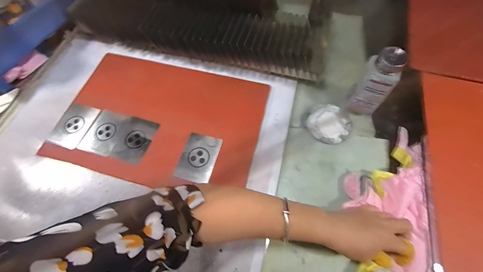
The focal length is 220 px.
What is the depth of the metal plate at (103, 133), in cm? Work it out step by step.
Edges: (84, 135), (126, 147)
Real size ≈ 8.3 cm
Apparent size = √((126 - 84)² + (147 - 135)²) = 44 px
Distance = focal length × real size / apparent size = 220 × 8.3 / 44 = 41.5 cm
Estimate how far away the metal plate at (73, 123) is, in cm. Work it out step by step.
Edges: (86, 105), (59, 145)
Real size ≈ 9.4 cm
Apparent size = √((86 - 59)² + (145 - 105)²) = 48 px
Distance = focal length × real size / apparent size = 220 × 9.4 / 48 = 43.1 cm
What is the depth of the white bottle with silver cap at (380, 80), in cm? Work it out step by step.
Edges: (397, 46), (359, 114)
Real size ≈ 13.8 cm
Apparent size = √((397 - 359)² + (114 - 46)²) = 78 px
Distance = focal length × real size / apparent size = 220 × 13.8 / 78 = 38.9 cm
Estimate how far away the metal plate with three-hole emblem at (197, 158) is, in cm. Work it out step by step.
Edges: (206, 135), (189, 181)
Real size ≈ 8.7 cm
Apparent size = √((206 - 189)² + (181 - 135)²) = 49 px
Distance = focal length × real size / apparent size = 220 × 8.7 / 49 = 39.1 cm
